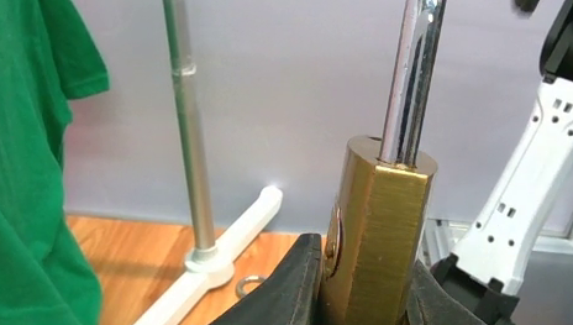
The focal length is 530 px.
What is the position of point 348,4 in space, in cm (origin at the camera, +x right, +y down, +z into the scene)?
(8.0, -19.7, 67.3)

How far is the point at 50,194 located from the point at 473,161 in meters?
0.542

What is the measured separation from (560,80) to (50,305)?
1.384 ft

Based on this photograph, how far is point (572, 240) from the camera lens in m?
0.764

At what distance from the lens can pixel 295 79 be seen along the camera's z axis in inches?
28.65

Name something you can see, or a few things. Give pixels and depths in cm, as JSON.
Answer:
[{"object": "shackle", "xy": [416, 37], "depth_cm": 9.5}]

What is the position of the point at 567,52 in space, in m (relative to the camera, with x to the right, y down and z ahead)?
(0.245, -0.097, 0.439)

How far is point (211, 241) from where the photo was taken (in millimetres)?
647

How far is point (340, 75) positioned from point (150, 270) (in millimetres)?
345

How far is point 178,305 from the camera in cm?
59.8

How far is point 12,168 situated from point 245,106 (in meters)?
0.337

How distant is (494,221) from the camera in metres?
0.450

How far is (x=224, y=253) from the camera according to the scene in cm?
66.3

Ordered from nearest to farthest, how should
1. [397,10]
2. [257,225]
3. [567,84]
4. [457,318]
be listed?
[457,318]
[567,84]
[397,10]
[257,225]

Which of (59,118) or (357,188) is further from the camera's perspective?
(59,118)

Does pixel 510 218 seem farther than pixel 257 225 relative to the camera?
No

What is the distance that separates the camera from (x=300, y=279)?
0.372 feet

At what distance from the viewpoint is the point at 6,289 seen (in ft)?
1.030
